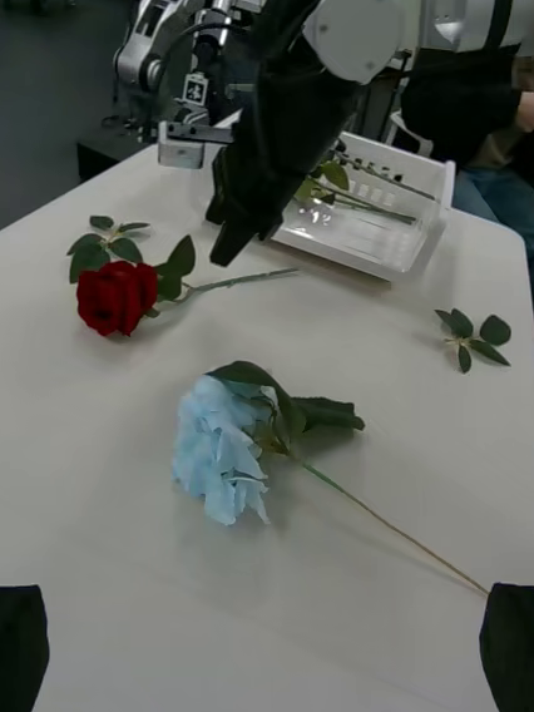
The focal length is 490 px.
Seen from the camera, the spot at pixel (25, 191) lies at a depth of 88.3 in.
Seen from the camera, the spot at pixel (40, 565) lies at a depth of 14.2 in.
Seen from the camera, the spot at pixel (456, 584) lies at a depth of 16.1 in.
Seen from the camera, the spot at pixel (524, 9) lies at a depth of 14.1 in.
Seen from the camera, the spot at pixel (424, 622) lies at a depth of 15.0 in.
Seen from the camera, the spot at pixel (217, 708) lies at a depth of 12.4 in.
